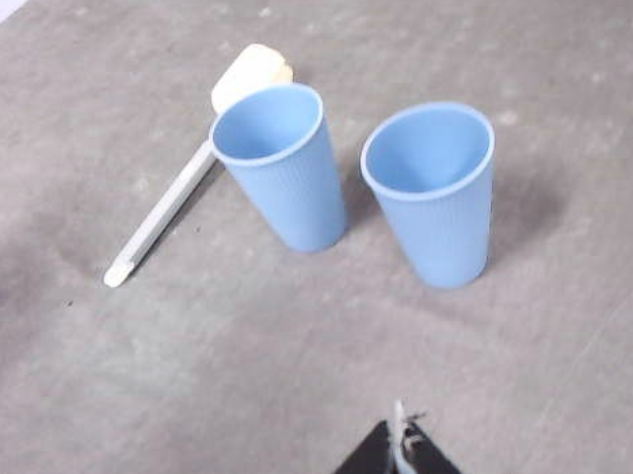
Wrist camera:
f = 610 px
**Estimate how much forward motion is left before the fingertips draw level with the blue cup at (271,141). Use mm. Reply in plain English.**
The remaining forward travel before the fingers are even with the blue cup at (271,141) is 366 millimeters.

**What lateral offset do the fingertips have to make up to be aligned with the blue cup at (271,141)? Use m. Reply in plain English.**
Lining my fingers up with the blue cup at (271,141) takes a sideways move of 0.095 meters to the left.

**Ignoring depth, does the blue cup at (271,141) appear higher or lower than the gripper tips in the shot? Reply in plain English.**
In the shot, the blue cup at (271,141) appears higher than the gripper tips.

